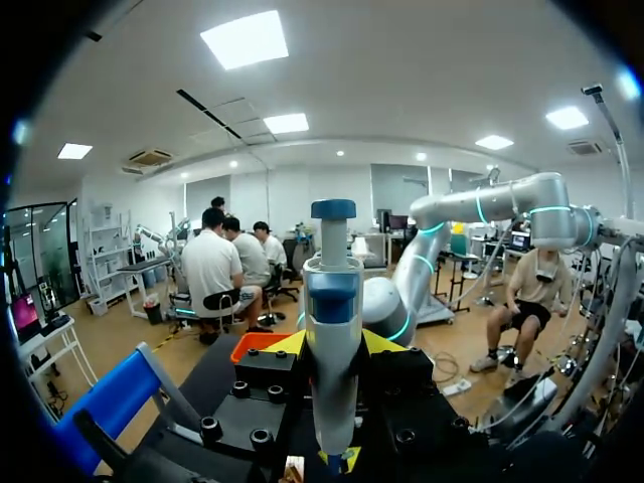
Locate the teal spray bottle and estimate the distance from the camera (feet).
Teal spray bottle not visible

